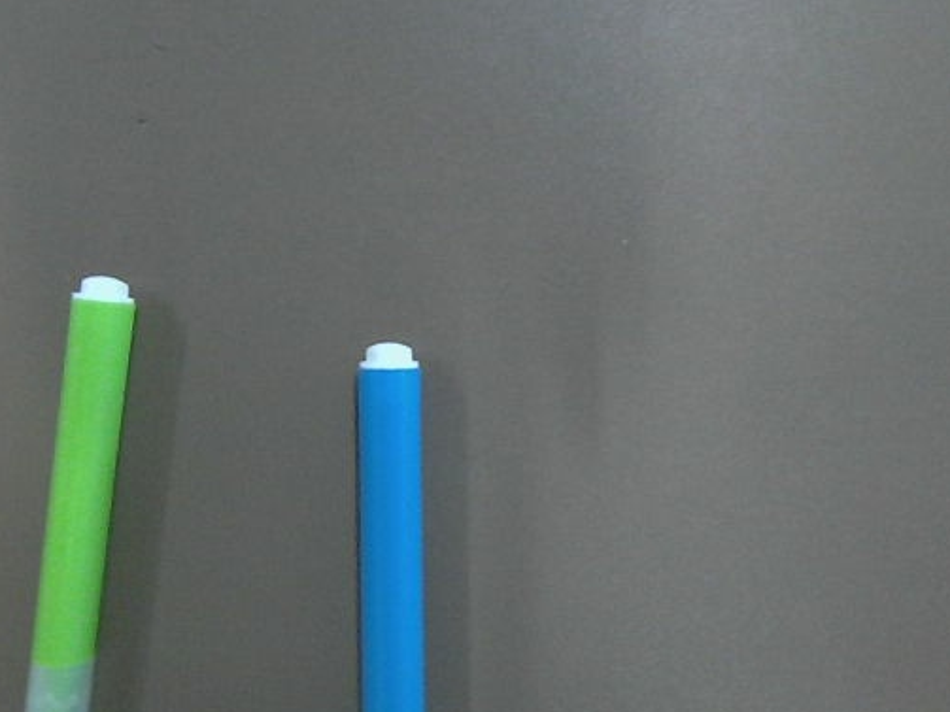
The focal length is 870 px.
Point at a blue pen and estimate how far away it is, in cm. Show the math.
Location: (390, 374)
Edges: (361, 541), (422, 540)
Apparent span = √((422 − 361)² + (541 − 540)²) = 61 px
Real span ≈ 1.4 cm
Distance = focal length × real span ÷ apparent span = 870 × 1.4 ÷ 61 = 20.0 cm
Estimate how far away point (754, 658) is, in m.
0.209
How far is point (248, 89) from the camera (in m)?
0.216
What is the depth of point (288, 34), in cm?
21.6
